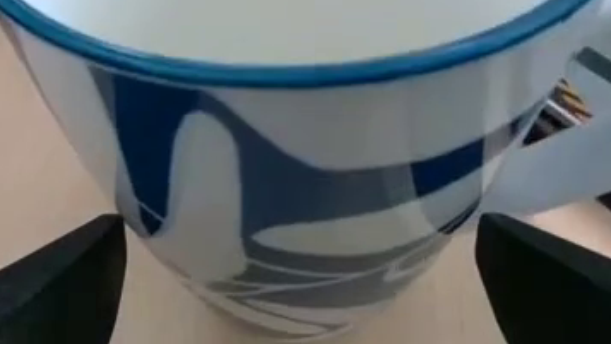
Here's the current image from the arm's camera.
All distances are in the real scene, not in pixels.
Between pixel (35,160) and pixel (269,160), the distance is 14cm.
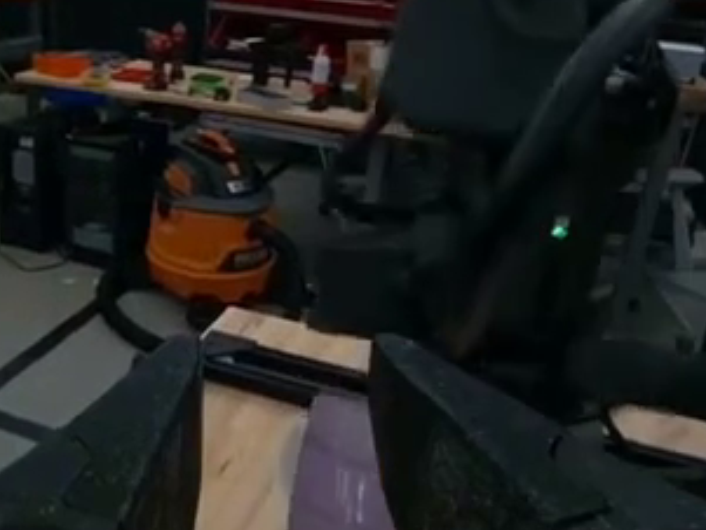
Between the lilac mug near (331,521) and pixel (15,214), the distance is 344cm.
